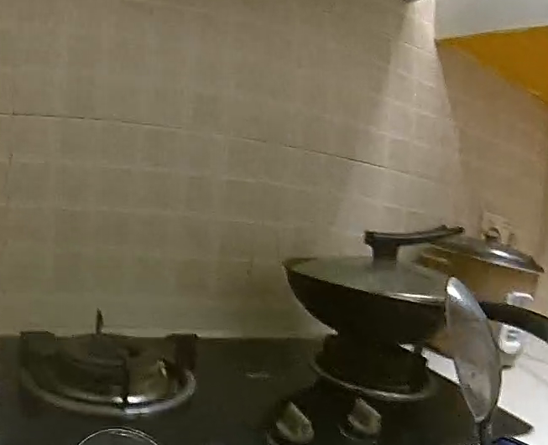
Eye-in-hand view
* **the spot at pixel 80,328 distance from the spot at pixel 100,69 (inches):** 17
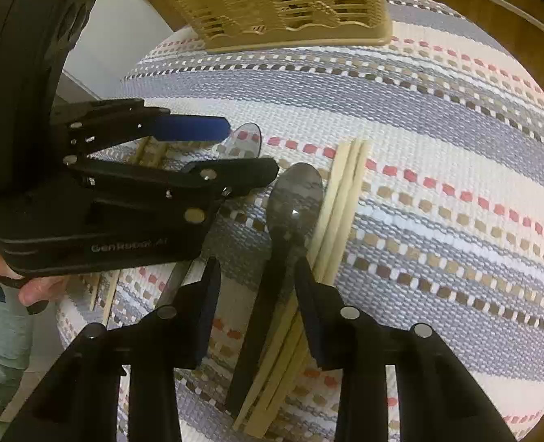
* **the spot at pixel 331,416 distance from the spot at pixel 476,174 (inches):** 7
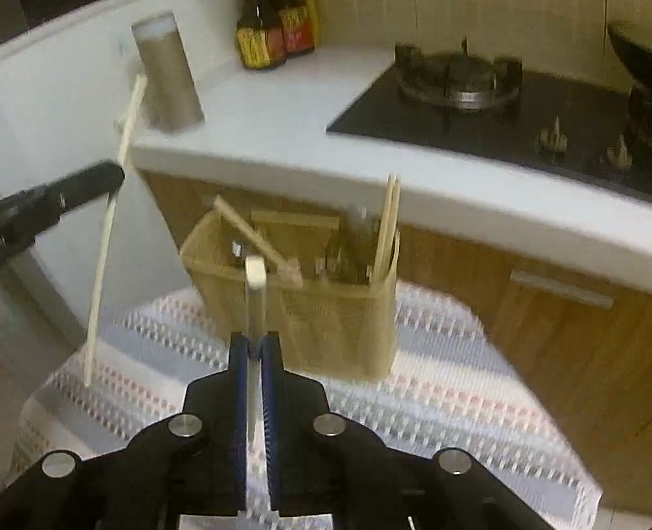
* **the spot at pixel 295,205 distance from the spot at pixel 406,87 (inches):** 11
